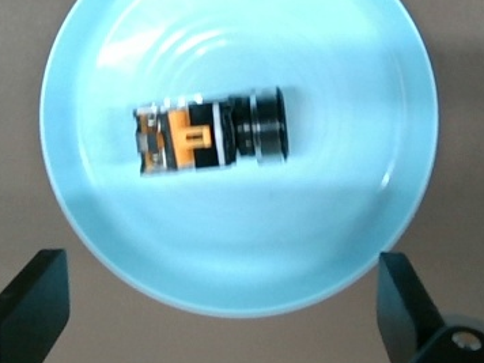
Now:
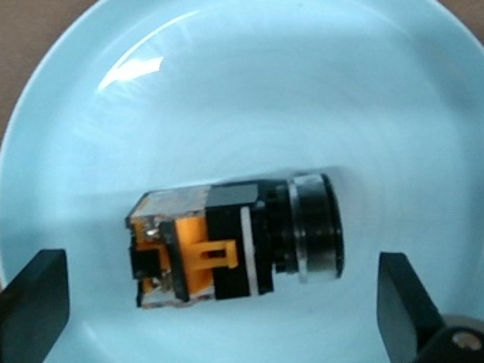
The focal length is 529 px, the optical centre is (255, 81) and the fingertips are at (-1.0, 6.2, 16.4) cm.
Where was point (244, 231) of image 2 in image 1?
[215, 120]
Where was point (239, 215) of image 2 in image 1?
[212, 109]
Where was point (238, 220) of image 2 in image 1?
[211, 113]
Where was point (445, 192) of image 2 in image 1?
[372, 106]
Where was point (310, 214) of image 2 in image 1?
[263, 113]
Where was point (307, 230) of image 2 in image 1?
[261, 126]
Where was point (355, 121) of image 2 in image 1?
[306, 54]
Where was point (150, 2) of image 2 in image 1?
out of view
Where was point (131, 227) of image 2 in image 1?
[137, 117]
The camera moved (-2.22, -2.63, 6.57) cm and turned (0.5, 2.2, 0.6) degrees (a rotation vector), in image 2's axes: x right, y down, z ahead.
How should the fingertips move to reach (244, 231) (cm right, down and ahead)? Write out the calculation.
In image 1: (215, 120)
Lens distortion: small
Corrected for the turn = (215, 120) rotated by (-0.5, -2.2, -0.6) degrees = (195, 125)
Shift in y = 125 - 231 = -106 px
Pixels from centre = 125 - 81 = 44 px
Depth = (focal length * move down - pixels from centre * move ahead) / shift = (529 * (-2.63) - 44 * 6.57) / (-106) = (-1391.27 - 289.08) / (-106) = -1680.35 / (-106) = 15.9 cm
Right of the camera = (x - centre x) * depth / focal length = (244 - 255) * 15.9 / 529 = -0.3 cm
Down from the camera = (y - centre y) * depth / focal length = (231 - 81) * 15.9 / 529 = 4.5 cm
From the fingertips = (right, down, depth) - fingertips = (-0.3, 4.5, 15.9) - (-1.0, 6.2, 16.4) = (0.7, -1.7, -0.5) cm
Between the fingers? maybe
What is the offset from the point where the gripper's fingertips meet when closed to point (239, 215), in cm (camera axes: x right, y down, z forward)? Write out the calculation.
In image 1: (212, 109)
Lens distortion: small
Corrected for the turn = (212, 109) rotated by (-0.5, -2.2, -0.6) degrees = (192, 114)
Shift in y = 114 - 215 = -101 px
Pixels from centre = 114 - 81 = 33 px
Depth = (focal length * move down - pixels from centre * move ahead) / shift = (529 * (-2.63) - 33 * 6.57) / (-101) = (-1391.27 - 216.81) / (-101) = -1608.08 / (-101) = 15.9 cm
Right of the camera = (x - centre x) * depth / focal length = (239 - 255) * 15.9 / 529 = -0.5 cm
Down from the camera = (y - centre y) * depth / focal length = (215 - 81) * 15.9 / 529 = 4.0 cm
From the fingertips = (right, down, depth) - fingertips = (-0.5, 4.0, 15.9) - (-1.0, 6.2, 16.4) = (0.5, -2.2, -0.5) cm
Between the fingers? no
